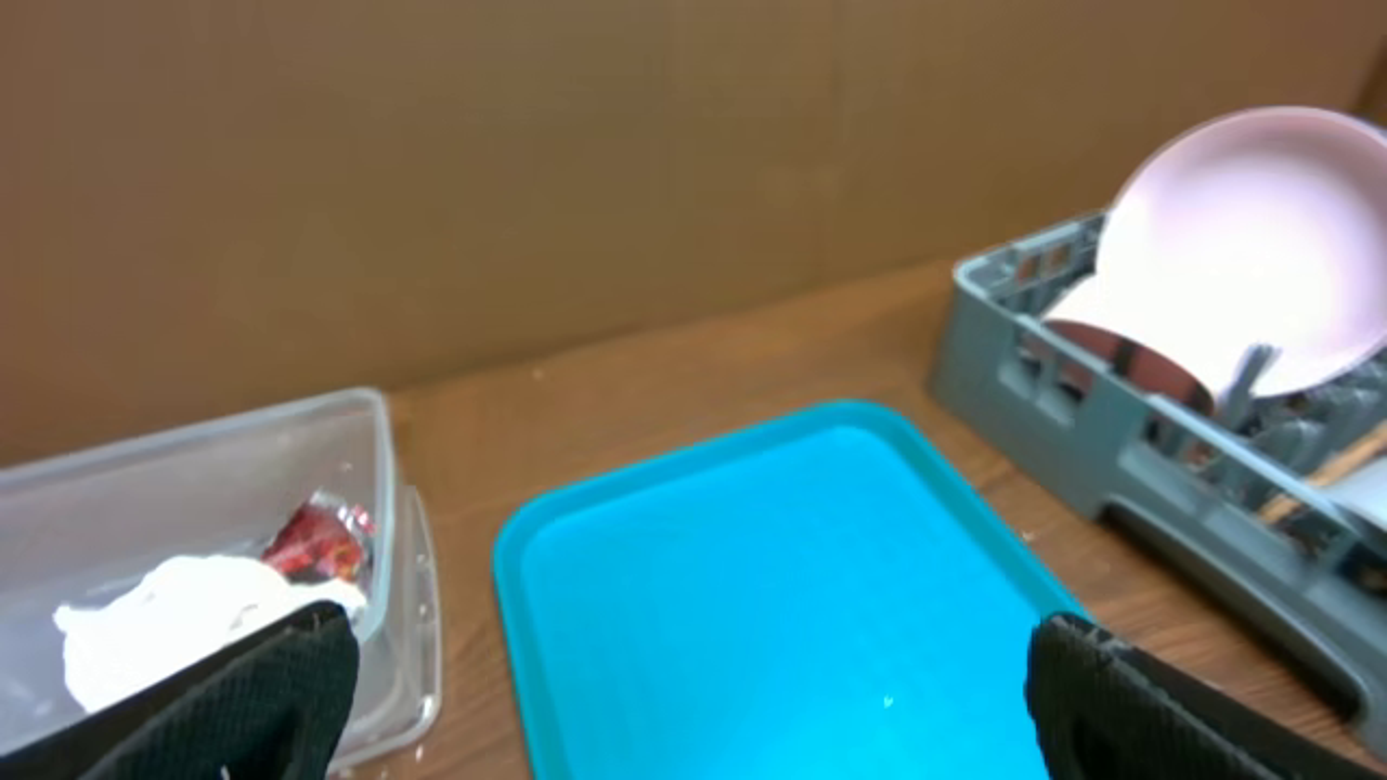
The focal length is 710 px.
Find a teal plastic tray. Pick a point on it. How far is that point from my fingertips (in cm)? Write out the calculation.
Where the fingertips would meet: at (688, 641), depth: about 9.5 cm
Teal plastic tray: at (772, 594), depth: about 43.0 cm
Forward = object depth - fingertip depth = 43.0 - 9.5 = 33.5 cm
Right of the fingertips: about 4.8 cm
Down from the fingertips: about 9.0 cm
Straight-line distance = sqrt(forward^2 + right^2 + down^2) = sqrt(33.5^2 + 4.8^2 + 9.0^2) = 35.0 cm
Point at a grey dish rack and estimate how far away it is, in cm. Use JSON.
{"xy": [1154, 466], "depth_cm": 41.0}
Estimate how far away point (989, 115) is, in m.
0.627
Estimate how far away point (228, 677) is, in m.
0.070
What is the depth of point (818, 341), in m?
0.624
